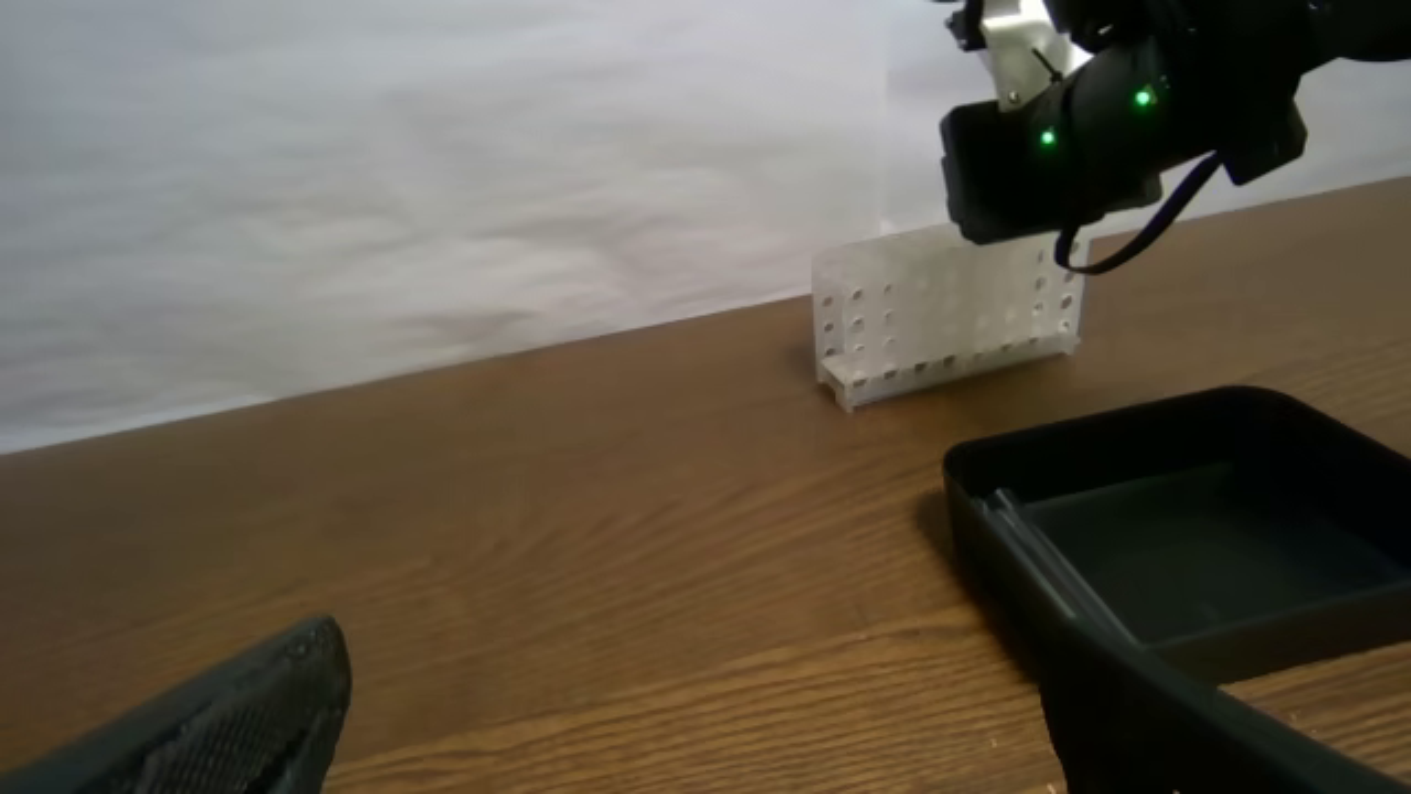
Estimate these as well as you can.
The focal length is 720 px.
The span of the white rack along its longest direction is seventeen centimetres.
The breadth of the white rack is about ten centimetres.
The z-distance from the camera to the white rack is forty-six centimetres.
